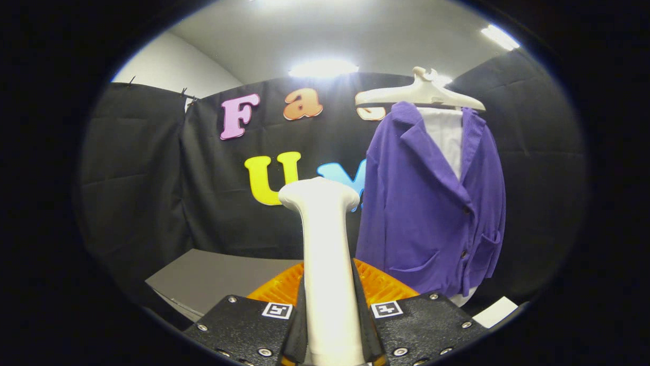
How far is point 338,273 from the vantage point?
0.100 m

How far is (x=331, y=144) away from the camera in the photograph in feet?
3.121

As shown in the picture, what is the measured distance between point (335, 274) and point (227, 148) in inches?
39.54

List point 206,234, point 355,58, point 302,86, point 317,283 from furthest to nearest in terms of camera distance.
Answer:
point 355,58
point 302,86
point 206,234
point 317,283

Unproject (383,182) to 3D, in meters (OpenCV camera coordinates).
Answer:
(0.115, -0.002, 0.328)

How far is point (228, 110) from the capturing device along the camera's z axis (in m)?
0.870

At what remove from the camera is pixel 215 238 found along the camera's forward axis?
81.9cm

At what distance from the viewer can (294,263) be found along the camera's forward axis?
0.413 m

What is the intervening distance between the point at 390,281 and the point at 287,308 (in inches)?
2.69

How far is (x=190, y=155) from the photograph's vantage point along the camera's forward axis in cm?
77.9

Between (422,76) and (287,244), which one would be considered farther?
(287,244)

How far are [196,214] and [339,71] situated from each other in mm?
1363

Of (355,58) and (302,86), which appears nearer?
(302,86)

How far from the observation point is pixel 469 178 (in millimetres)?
283

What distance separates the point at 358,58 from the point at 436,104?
2480mm

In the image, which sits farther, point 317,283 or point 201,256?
point 201,256

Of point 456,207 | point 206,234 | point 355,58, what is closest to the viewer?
point 456,207

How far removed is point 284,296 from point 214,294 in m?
0.358

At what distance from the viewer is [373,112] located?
949 millimetres

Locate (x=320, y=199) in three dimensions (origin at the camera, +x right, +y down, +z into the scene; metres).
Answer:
(-0.005, 0.018, 0.163)

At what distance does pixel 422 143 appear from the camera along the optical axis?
0.953 ft

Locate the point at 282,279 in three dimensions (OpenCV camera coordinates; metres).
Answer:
(-0.030, 0.077, 0.102)

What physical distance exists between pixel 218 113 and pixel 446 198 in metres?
1.188
